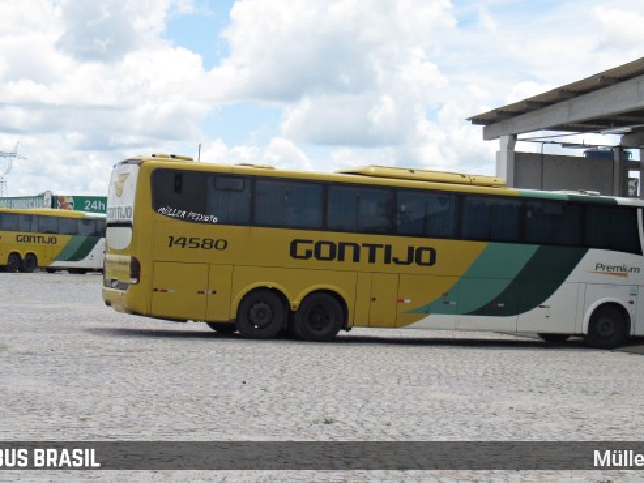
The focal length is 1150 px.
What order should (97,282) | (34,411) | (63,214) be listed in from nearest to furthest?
(34,411)
(97,282)
(63,214)

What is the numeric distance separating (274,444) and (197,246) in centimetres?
1074

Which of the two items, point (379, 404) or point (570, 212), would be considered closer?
point (379, 404)

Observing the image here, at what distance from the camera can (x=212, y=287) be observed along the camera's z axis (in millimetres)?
19388

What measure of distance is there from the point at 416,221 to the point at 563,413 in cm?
948

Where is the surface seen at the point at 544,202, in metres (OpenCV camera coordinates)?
(4.14, -0.72, 21.48)

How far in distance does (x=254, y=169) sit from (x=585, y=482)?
41.2 feet

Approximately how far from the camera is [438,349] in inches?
788

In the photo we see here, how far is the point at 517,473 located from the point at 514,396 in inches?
183

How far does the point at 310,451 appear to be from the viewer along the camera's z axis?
8664mm

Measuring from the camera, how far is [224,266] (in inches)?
766

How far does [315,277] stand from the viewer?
19.9m

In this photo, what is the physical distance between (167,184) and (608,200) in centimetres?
848

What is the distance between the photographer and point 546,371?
1627 cm

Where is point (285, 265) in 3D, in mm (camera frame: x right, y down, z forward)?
(-628, 415, 19780)

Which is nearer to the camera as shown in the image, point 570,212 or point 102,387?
point 102,387

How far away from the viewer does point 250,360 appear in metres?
15.4

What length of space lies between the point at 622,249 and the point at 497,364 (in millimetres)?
6126

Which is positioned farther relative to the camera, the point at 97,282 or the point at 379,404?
the point at 97,282

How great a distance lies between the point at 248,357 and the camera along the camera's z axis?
16014mm

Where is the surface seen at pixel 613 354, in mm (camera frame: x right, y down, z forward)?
(5194, 2015, 20540)

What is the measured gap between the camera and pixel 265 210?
19.8 m

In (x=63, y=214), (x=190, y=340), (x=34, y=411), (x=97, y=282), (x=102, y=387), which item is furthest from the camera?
(x=63, y=214)
